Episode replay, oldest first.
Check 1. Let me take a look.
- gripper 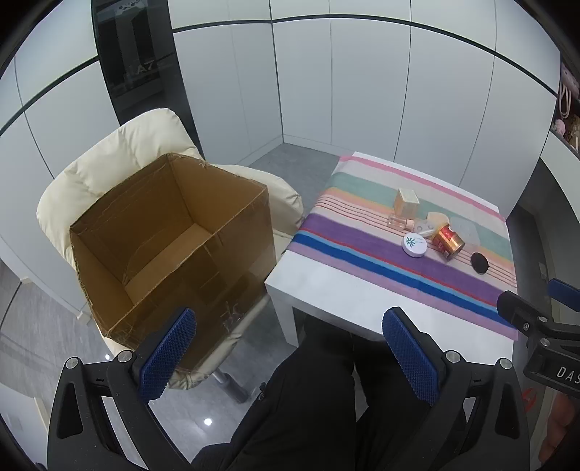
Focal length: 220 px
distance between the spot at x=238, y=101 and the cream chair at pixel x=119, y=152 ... 945 mm.
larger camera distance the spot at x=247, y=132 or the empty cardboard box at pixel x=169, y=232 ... The spot at x=247, y=132.
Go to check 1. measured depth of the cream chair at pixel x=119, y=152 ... 446 mm.
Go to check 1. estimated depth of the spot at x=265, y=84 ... 1237 mm.
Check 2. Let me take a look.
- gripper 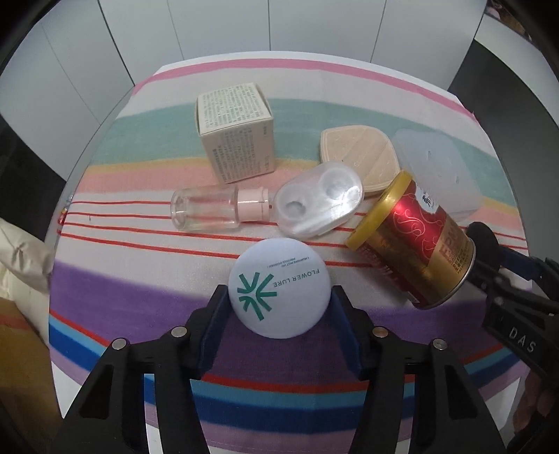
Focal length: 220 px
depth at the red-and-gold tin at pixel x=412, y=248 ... 87 mm.
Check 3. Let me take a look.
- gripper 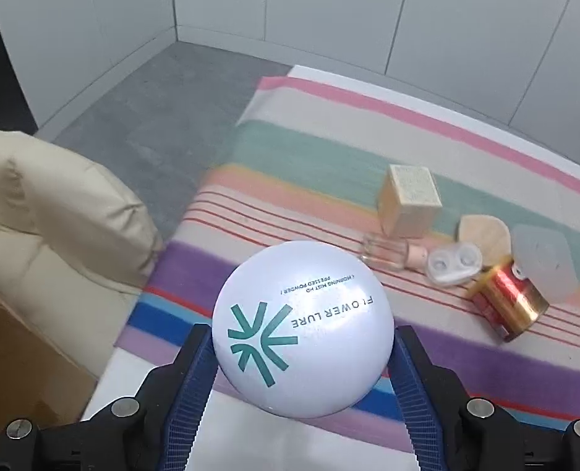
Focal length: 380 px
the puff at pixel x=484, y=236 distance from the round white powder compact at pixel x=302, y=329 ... 315 mm.
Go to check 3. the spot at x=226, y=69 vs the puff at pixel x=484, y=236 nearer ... The puff at pixel x=484, y=236.
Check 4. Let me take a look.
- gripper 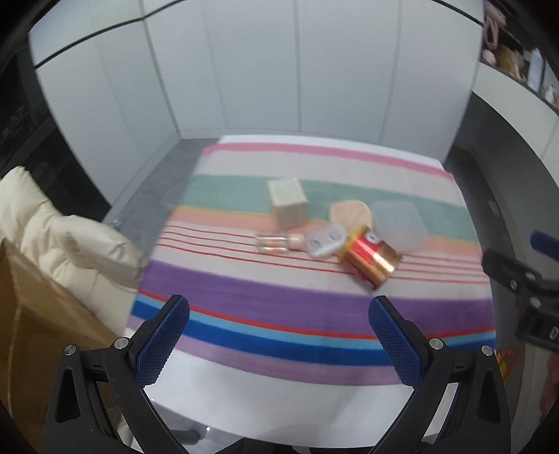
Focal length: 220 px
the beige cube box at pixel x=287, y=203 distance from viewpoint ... 268 mm.
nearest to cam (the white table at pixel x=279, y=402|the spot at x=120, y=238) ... The white table at pixel x=279, y=402.
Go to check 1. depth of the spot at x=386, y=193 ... 531 mm.
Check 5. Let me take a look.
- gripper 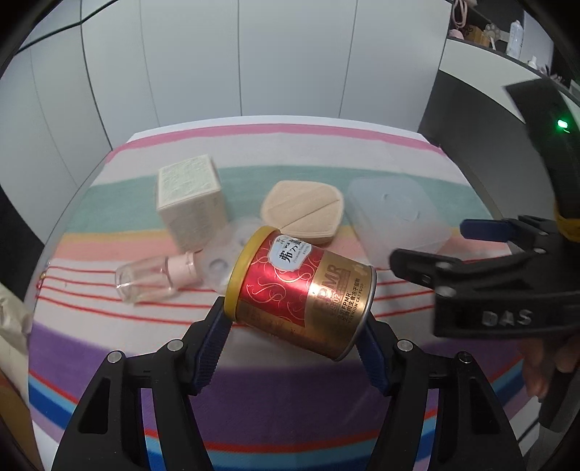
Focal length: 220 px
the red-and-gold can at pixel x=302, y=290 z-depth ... 94 mm.
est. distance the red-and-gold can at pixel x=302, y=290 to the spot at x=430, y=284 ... 68 mm.
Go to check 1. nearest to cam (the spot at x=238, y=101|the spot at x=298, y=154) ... The spot at x=238, y=101.
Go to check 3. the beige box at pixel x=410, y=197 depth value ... 328 mm.
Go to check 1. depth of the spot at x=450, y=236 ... 366 mm.
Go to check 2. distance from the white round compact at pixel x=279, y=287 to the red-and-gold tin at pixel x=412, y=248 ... 71 mm.
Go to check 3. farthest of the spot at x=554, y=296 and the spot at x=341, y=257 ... The spot at x=554, y=296.
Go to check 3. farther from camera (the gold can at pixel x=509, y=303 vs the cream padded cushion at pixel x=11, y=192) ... The cream padded cushion.
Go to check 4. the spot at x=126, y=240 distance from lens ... 273 mm.
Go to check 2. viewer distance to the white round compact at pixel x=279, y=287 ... 112 mm.
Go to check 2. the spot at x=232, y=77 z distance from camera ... 208 mm.
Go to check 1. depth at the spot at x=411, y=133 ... 1067 mm.
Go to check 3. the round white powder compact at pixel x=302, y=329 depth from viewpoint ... 112 mm.
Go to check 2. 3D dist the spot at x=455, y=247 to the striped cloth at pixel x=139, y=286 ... 195 mm.
